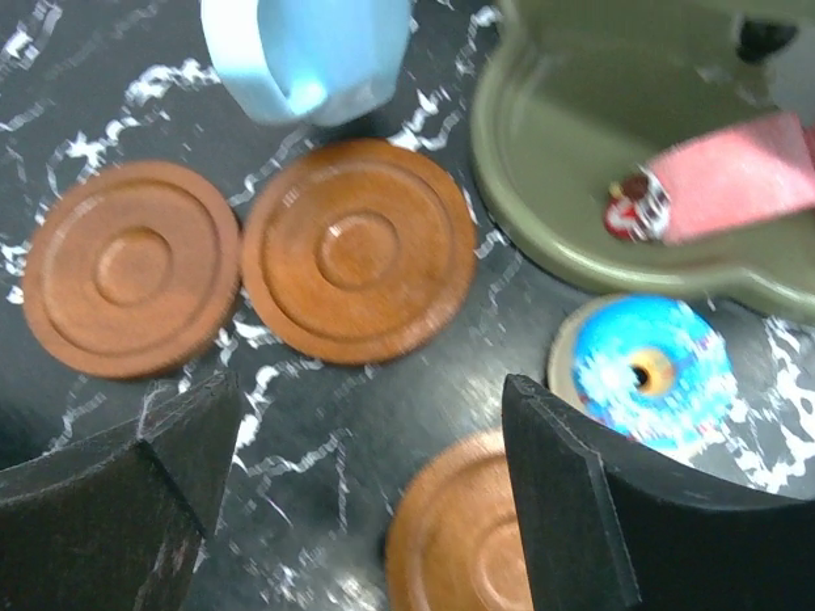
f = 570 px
Would sliding the light-blue mug rightward in the image start closing the horizontal gap to the blue donut?
Yes.
In the camera image, is it false that the light-blue mug isn't on the blue donut's right?
No.
